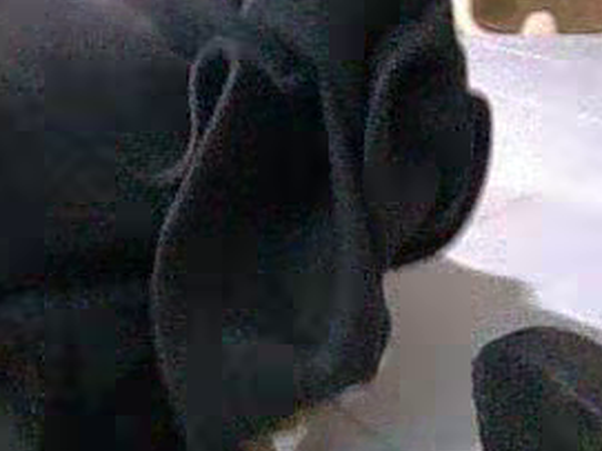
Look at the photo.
Is the surface at x=172, y=27 farther from the camera than the surface at x=332, y=249?
=> yes
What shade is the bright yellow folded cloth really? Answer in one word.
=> Black
Estimate the camera's range to the spot at x=32, y=245. Report lengths in inches. Tell me briefly.
=> Estimated at 7.4 in.
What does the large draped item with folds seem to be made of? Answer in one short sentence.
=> It seems to be made of soft fabric.
Give the depth of the surface at x=209, y=356 relative to the camera. Report lengths in inches. Tell me briefly.
=> 7.6 in, roughly.
What's the depth to the surface at x=234, y=125 in inches? Tell me briefly.
=> 7.6 in.
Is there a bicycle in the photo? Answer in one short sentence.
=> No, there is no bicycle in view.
